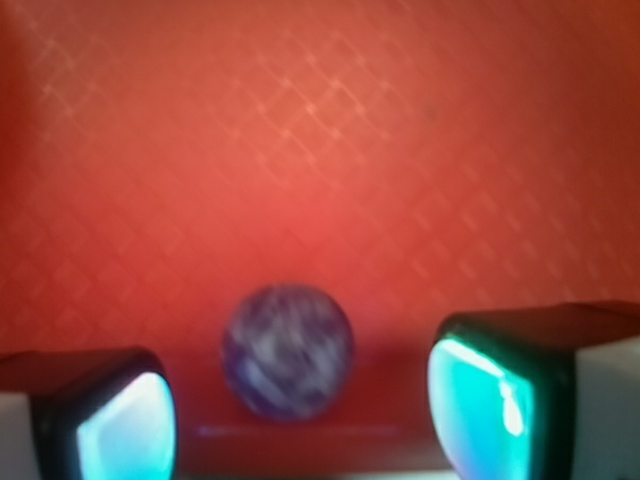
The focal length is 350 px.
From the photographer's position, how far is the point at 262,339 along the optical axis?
0.061 metres

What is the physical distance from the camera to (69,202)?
0.080 meters

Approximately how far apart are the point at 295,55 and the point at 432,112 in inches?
1.42

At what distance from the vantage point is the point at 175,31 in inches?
3.22

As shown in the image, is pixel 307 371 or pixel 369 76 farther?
pixel 369 76

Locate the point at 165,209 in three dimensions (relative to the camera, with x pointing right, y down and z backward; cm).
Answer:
(-3.7, -0.7, -8.2)

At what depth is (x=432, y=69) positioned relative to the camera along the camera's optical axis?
8.6 centimetres

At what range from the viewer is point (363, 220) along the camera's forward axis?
3.33 inches

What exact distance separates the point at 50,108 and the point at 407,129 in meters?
0.089

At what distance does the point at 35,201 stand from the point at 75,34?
1.71 inches

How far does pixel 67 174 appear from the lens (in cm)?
8.0

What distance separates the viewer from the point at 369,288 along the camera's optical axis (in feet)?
0.278

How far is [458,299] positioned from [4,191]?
0.117 m

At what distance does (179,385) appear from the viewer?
8.1 centimetres

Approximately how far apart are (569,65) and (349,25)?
0.194 ft

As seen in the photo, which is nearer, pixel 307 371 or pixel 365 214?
pixel 307 371

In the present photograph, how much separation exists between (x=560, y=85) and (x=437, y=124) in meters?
0.036

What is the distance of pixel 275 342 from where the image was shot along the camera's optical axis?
6.1 cm

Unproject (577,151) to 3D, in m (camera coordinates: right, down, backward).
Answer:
(0.067, -0.023, -0.088)

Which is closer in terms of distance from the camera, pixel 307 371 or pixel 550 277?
pixel 307 371

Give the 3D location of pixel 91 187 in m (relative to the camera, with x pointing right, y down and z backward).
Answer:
(-0.055, -0.013, -0.080)
